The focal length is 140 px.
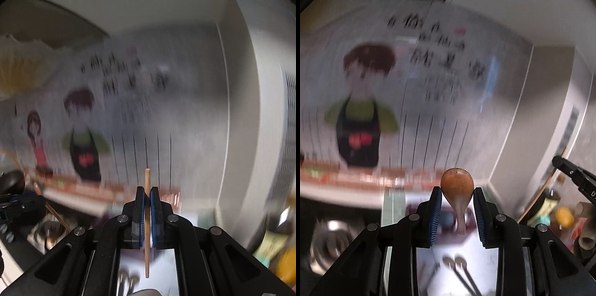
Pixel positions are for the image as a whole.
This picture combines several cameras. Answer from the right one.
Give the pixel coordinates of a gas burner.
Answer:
(331, 236)

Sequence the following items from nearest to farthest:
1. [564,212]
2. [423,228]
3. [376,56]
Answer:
[423,228]
[376,56]
[564,212]

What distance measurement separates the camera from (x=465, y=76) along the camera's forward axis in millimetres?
385

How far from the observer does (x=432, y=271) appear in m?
0.268

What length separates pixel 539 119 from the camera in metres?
0.377

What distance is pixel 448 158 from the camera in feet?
1.666

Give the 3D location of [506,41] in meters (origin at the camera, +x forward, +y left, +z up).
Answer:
(0.347, -0.191, 0.368)

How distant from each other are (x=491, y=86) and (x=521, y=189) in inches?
14.72

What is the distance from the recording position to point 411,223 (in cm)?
7.1

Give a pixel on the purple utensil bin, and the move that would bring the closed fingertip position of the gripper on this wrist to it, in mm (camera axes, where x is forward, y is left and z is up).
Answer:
[443,222], offset (187, 23, -145)

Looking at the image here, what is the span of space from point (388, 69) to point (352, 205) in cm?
45.8

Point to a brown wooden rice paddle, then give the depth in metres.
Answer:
[457,186], 0.121 metres

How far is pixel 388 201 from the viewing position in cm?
45.7

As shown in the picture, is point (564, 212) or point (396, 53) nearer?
point (396, 53)

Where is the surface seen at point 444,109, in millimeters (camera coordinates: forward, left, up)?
(421, 10, 118)

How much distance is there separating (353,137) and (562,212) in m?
0.763

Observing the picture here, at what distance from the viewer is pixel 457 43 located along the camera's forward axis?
1.077 ft

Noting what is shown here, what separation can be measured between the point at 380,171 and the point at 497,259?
500mm

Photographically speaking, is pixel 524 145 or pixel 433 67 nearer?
pixel 433 67

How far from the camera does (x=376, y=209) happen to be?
0.409m
